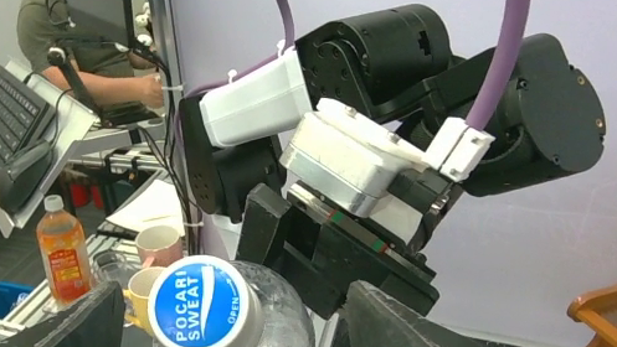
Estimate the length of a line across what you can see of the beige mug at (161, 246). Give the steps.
Actual size ≈ 8.2 cm
Endpoints: (138, 253), (182, 240)
Size in the image = √((182 - 138)² + (253 - 240)²) = 46 px
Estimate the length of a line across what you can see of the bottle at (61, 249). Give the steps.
Actual size ≈ 7.4 cm
Endpoints: (43, 254), (85, 244)
Size in the image = √((85 - 43)² + (254 - 244)²) = 43 px
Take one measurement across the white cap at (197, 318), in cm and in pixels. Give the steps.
Actual size ≈ 2.8 cm
Endpoints: (162, 345), (246, 283)
Size in the image = √((246 - 162)² + (345 - 283)²) = 104 px
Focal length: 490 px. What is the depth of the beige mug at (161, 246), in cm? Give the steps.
Distance = focal length × actual size / size in the image = 490 × 8.2 / 46 = 87.3 cm
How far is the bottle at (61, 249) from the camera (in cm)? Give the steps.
Distance = focal length × actual size / size in the image = 490 × 7.4 / 43 = 84.3 cm
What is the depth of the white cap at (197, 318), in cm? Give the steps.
Distance = focal length × actual size / size in the image = 490 × 2.8 / 104 = 13.2 cm
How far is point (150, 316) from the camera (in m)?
0.134
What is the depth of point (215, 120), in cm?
42.9
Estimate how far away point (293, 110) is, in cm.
34.2
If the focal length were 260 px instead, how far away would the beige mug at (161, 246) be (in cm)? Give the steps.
Distance = focal length × actual size / size in the image = 260 × 8.2 / 46 = 46.3 cm
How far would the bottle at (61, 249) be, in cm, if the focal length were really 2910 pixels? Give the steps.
Distance = focal length × actual size / size in the image = 2910 × 7.4 / 43 = 500.8 cm
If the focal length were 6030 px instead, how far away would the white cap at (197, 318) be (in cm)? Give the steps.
Distance = focal length × actual size / size in the image = 6030 × 2.8 / 104 = 162.3 cm
